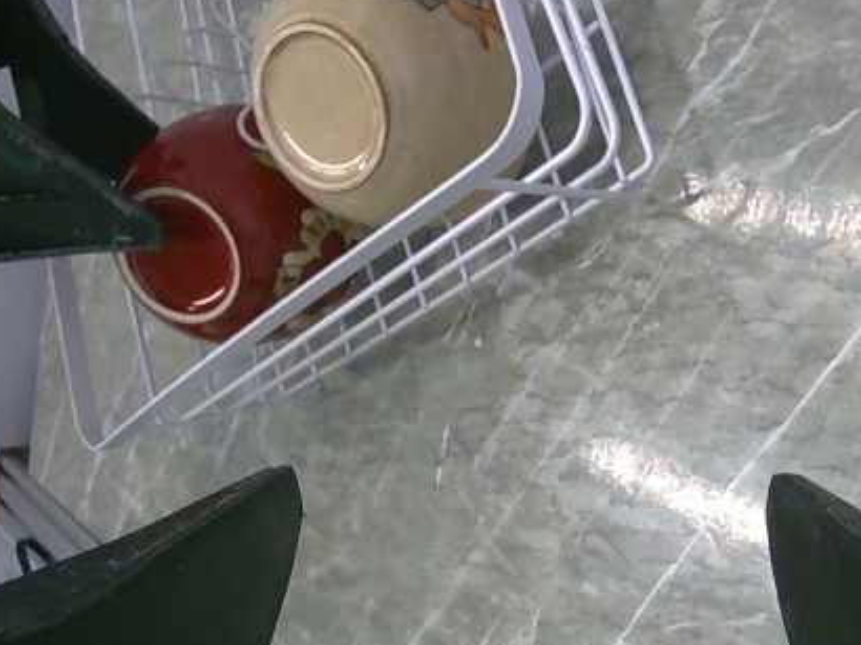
[request] L/R offset to the tan bowl near [381, 59] from the tips? Give it in cm.
[reply] left 5.6 cm
[request] Is the red bowl near [244, 238] to the gripper's left or to its right?
[reply] left
[request] The tan bowl near [381, 59] — how far ahead of the fingertips along the approach axis? Give it in cm.
[reply] roughly 18.1 cm
[request] Robot, how far forward along the gripper's pointing direction is the red bowl near [244, 238] from your fingertips? Give it in cm.
[reply] roughly 18.8 cm
